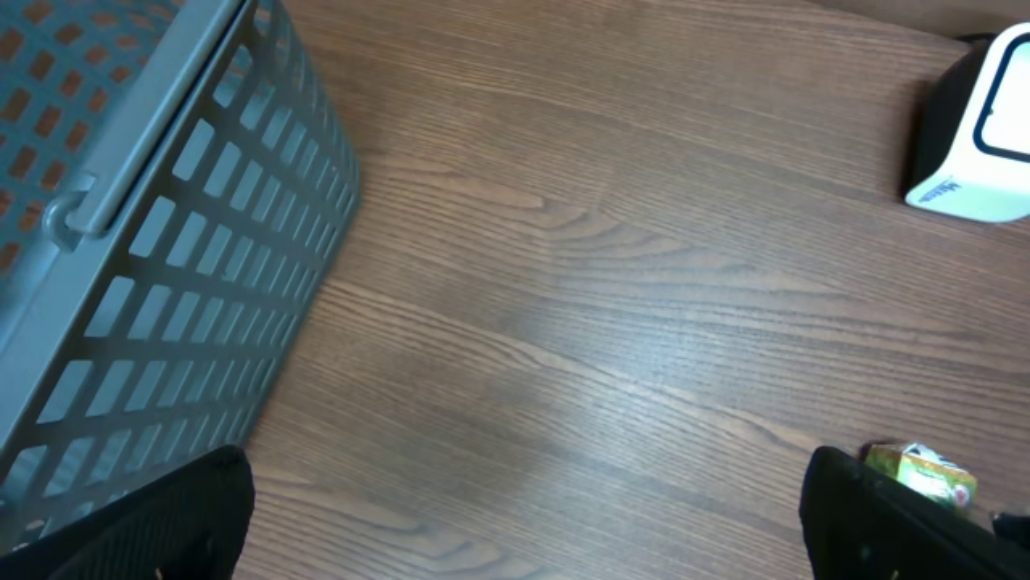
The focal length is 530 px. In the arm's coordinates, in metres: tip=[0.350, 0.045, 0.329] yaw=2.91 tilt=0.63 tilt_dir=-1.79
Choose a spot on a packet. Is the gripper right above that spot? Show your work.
Packet: at (922, 472)
Going straight down, the gripper lands at: (520, 406)
Offset right in the picture: about 0.300 m
Offset up in the picture: about -0.046 m
Picture right, in the arm's axes = (cos(yaw), sin(yaw)) = (cos(2.91), sin(2.91)) = (-0.973, 0.230)
Picture up, in the arm's axes = (-sin(yaw), cos(yaw)) = (-0.230, -0.973)
Move = offset right * picture right + offset up * picture up = 0.300 * (-0.973, 0.230) + (-0.046) * (-0.230, -0.973) = (-0.281, 0.114) m
Goal = tip + move = (0.350, 0.045) + (-0.281, 0.114) = (0.069, 0.159) m
Length of the move = sqrt((-0.281)^2 + 0.114^2) = 0.303 m
Lined up (within 0.02 m)? 0.303 >= 0.02, so no
